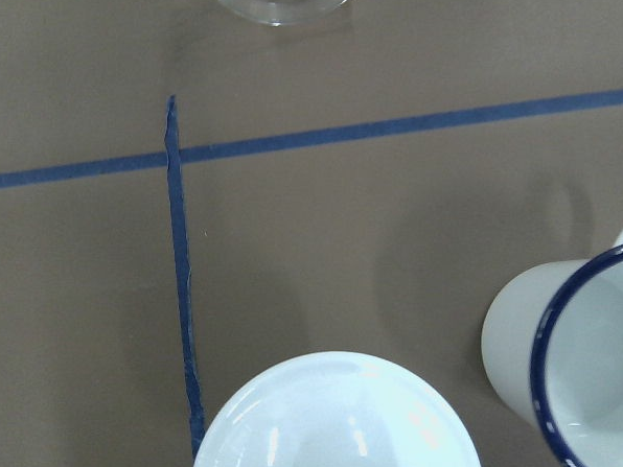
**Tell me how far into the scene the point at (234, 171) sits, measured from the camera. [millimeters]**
The depth of the point at (234, 171) is 312 millimetres.

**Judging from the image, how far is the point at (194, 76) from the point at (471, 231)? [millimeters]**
As the crow flies, the point at (194, 76) to the point at (471, 231) is 203 millimetres.

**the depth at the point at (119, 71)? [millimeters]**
The z-distance from the camera to the point at (119, 71) is 323 millimetres.

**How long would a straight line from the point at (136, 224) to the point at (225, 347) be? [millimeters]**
The distance separating the point at (136, 224) and the point at (225, 347) is roughly 98 millimetres.

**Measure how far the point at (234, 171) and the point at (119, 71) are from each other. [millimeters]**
The point at (234, 171) and the point at (119, 71) sit about 104 millimetres from each other.

